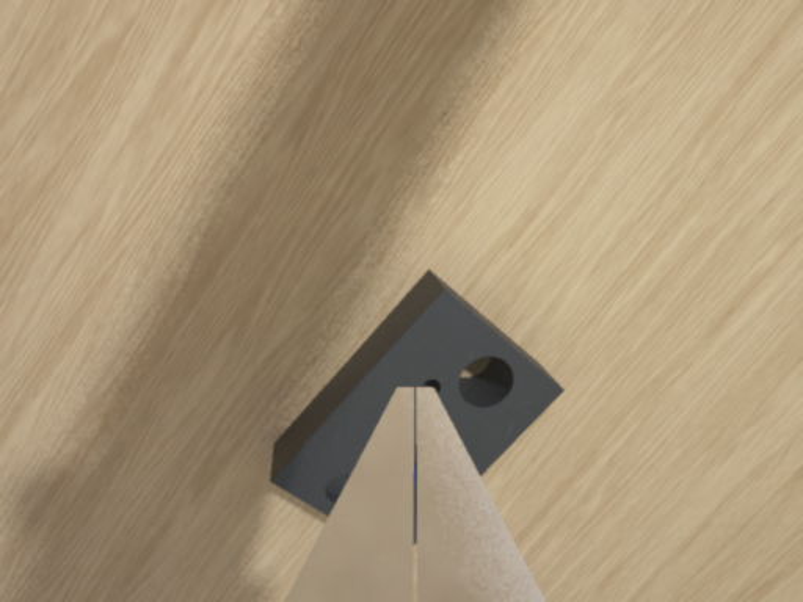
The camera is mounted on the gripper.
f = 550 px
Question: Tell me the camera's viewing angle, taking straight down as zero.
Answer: 21 degrees

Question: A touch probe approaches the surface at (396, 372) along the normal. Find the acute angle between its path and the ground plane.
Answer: 90 degrees

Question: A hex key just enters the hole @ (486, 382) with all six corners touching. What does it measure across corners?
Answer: 3.0 centimetres

